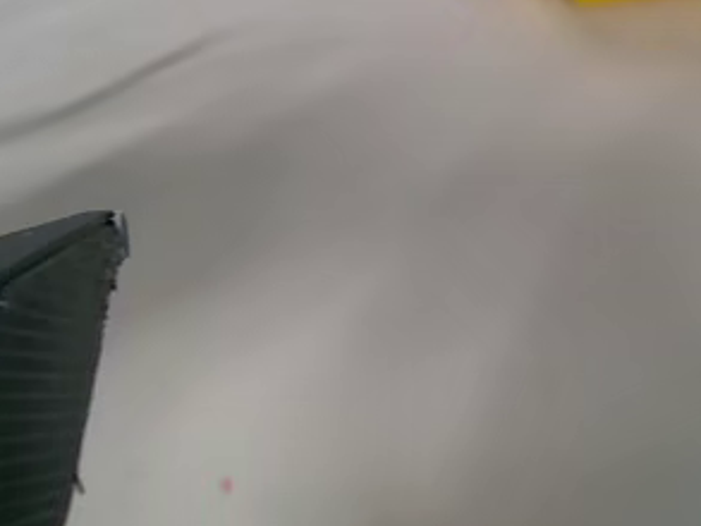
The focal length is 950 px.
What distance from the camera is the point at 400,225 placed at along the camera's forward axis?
0.311m

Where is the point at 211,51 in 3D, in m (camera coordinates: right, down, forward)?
(-0.058, -0.089, 0.394)

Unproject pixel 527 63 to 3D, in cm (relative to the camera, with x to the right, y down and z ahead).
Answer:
(7.2, -8.2, 37.5)

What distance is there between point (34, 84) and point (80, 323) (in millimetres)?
318

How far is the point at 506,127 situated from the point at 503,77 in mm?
34

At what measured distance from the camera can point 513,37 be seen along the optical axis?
39.1 centimetres

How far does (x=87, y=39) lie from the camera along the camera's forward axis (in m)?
0.406

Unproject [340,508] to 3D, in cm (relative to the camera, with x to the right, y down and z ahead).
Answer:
(-0.2, 6.0, 24.3)

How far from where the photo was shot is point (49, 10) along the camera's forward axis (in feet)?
1.385

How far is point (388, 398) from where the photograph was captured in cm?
26.5

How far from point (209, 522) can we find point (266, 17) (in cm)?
24.0

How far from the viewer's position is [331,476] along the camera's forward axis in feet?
0.817

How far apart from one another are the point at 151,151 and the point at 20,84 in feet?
0.253

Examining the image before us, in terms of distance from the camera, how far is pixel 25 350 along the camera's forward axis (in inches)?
3.14

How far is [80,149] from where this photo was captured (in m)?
0.354

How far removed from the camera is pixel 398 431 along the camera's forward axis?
25.7 centimetres
